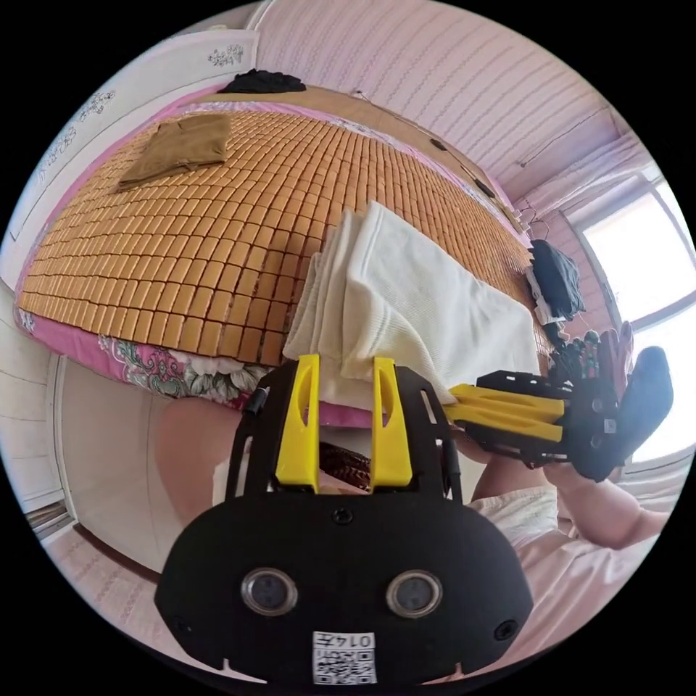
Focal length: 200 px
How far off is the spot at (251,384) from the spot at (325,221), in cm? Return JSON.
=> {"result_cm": 28.9}
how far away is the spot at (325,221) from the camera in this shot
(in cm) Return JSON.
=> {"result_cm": 30.8}
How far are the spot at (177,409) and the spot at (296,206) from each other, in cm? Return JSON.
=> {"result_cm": 36.3}
